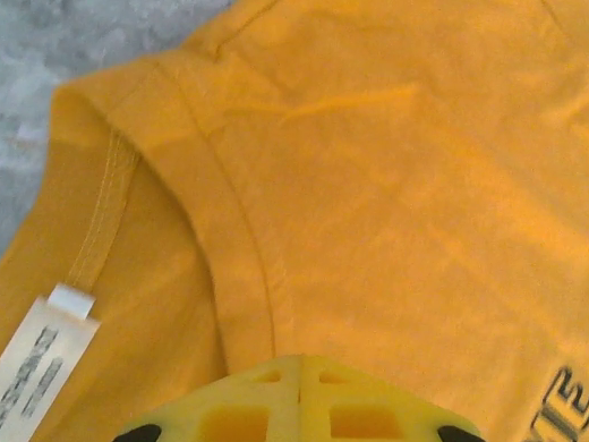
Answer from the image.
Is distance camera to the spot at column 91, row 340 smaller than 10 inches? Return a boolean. true
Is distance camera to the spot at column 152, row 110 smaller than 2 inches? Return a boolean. false
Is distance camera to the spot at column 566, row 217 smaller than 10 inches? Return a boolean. true
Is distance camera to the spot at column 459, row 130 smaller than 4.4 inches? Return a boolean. false
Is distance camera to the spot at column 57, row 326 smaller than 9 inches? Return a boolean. true
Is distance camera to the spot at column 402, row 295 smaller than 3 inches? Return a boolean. false
